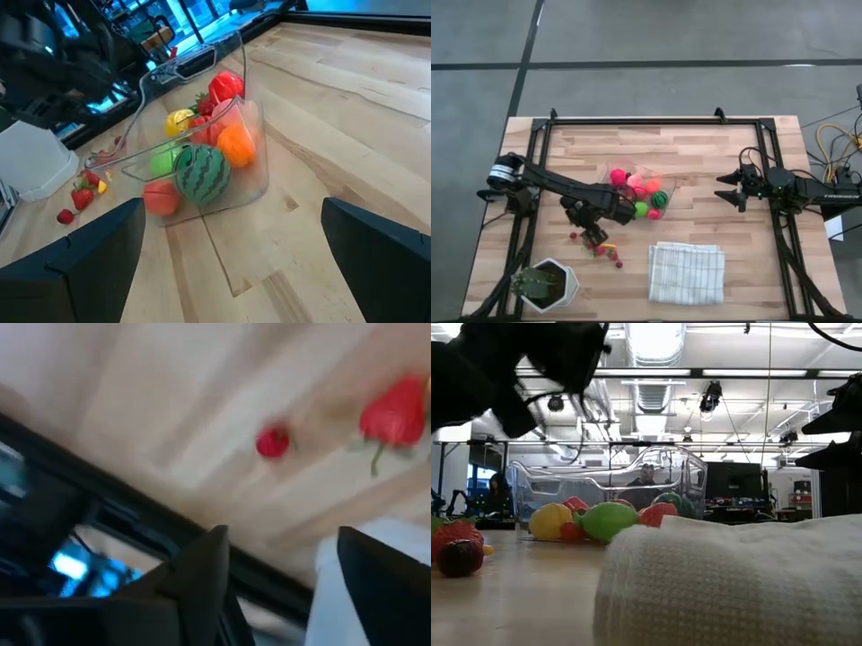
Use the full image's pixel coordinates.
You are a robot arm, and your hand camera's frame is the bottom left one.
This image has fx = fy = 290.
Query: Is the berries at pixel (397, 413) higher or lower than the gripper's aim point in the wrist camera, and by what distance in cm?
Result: Up: 4.1 centimetres.
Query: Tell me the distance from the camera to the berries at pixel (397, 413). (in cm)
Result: About 14.3 centimetres.
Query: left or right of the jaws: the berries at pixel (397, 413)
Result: Right.
